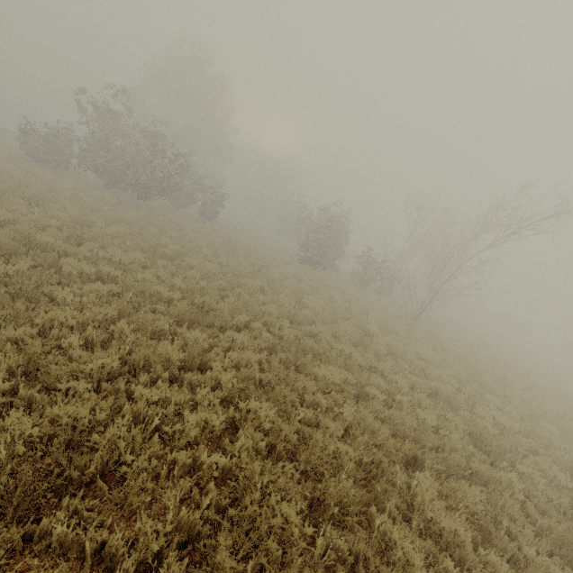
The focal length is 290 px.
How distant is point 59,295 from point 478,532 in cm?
881

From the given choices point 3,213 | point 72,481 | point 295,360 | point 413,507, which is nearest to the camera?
point 72,481

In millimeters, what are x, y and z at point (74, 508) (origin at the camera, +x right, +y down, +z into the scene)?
(-2264, 2372, 3086)

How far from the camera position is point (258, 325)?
893 cm

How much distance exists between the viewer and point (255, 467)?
3.87m

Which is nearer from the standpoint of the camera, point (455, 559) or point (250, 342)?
point (455, 559)

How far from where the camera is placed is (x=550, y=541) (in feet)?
16.4

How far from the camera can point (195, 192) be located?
2722 centimetres

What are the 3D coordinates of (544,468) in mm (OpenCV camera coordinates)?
(6428, 4542, 7152)

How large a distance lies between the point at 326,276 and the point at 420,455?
65.4 feet

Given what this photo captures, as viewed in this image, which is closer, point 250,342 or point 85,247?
point 250,342

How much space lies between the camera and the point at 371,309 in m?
17.9

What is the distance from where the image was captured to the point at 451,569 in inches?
154

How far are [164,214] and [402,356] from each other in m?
19.9

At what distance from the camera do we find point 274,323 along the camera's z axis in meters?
9.71

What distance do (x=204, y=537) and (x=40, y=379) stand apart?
330 centimetres

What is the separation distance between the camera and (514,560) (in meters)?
4.69

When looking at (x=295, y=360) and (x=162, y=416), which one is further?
(x=295, y=360)

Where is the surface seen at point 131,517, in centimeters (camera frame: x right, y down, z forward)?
(-177, 265, 331)

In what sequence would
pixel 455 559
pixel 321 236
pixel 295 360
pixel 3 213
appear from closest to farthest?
pixel 455 559
pixel 295 360
pixel 3 213
pixel 321 236

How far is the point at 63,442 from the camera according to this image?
12.1 ft

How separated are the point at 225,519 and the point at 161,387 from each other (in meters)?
2.37
